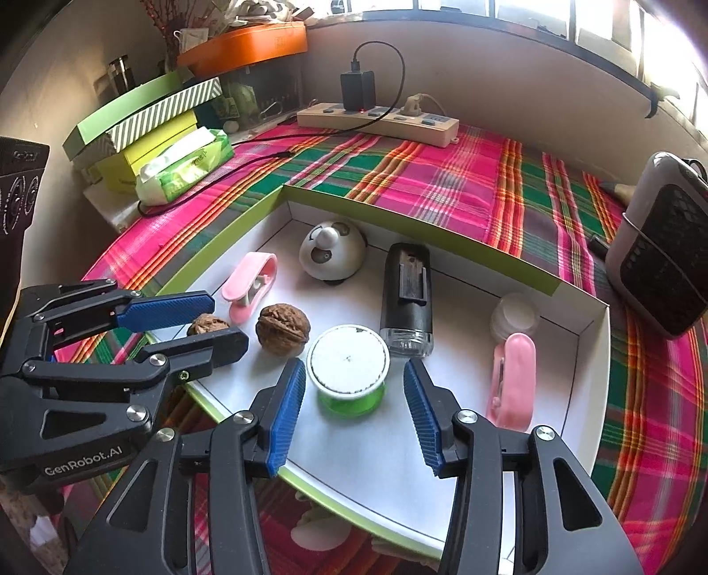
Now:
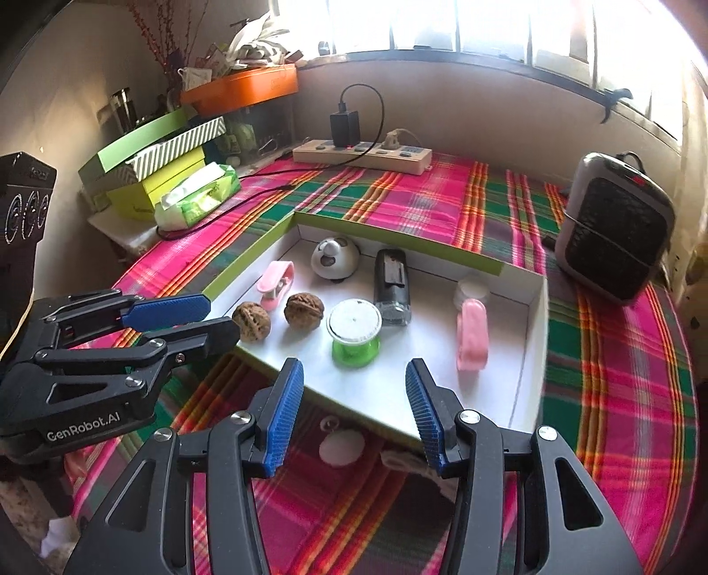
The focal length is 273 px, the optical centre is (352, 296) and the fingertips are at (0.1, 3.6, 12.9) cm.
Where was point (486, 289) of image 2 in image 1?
[535, 313]
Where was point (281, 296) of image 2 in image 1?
[257, 301]
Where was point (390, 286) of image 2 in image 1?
[407, 303]
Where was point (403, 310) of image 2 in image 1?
[422, 342]
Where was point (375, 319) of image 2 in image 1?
[379, 360]
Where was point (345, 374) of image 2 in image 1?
[333, 430]
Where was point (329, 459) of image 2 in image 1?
[304, 544]
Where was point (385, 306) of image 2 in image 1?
[396, 336]
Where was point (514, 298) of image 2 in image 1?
[565, 326]
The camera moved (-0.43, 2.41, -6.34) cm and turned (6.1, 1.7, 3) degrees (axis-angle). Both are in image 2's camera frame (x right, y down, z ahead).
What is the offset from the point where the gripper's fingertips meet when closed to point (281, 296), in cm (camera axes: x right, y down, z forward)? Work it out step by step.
Same point in image 1: (257, 301)
Lens distortion: small
Corrected for the turn = (257, 301) rotated by (-6.1, -1.7, -3) degrees = (248, 336)
Shift in y = 336 - 296 = 40 px
Pixels from centre = 336 - 296 = 40 px
Depth = (focal length * move down - pixels from centre * move ahead) / shift = (273 * 2.41 - 40 * (-6.34)) / 40 = (657.93 - (-253.6)) / 40 = 911.53 / 40 = 22.8 cm
Right of the camera = (x - centre x) * depth / focal length = (281 - 352) * 22.8 / 273 = -5.9 cm
Down from the camera = (y - centre y) * depth / focal length = (296 - 296) * 22.8 / 273 = 0.0 cm
Offset = (right, down, depth) - fingertips = (-5.9, 0.0, 22.8) - (0.1, 3.6, 12.9) = (-6.0, -3.6, 9.9) cm
Between the fingers? no
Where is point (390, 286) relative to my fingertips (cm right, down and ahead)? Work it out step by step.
Same point in image 1: (407, 303)
Lens distortion: small
Corrected for the turn = (407, 303) rotated by (-6.1, -1.7, -3) degrees = (400, 329)
Shift in y = 329 - 286 = 43 px
Pixels from centre = 329 - 296 = 33 px
Depth = (focal length * move down - pixels from centre * move ahead) / shift = (273 * 2.41 - 33 * (-6.34)) / 43 = (657.93 - (-209.22)) / 43 = 867.15 / 43 = 20.2 cm
Right of the camera = (x - centre x) * depth / focal length = (390 - 352) * 20.2 / 273 = 2.8 cm
Down from the camera = (y - centre y) * depth / focal length = (286 - 296) * 20.2 / 273 = -0.7 cm
Offset = (right, down, depth) - fingertips = (2.8, -0.7, 20.2) - (0.1, 3.6, 12.9) = (2.7, -4.3, 7.3) cm
Between the fingers? no
